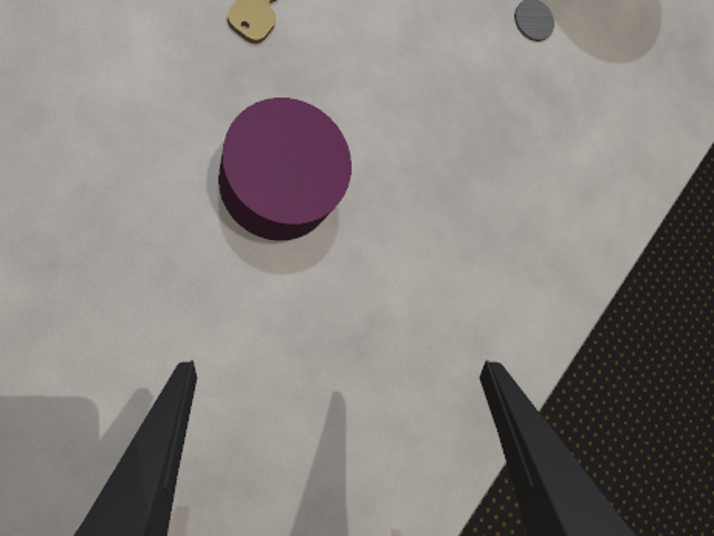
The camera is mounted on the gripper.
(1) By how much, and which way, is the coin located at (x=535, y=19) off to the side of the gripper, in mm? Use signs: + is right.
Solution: 116
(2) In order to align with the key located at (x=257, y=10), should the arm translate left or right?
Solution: left
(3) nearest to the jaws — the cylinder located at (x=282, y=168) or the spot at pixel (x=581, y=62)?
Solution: cylinder located at (x=282, y=168)
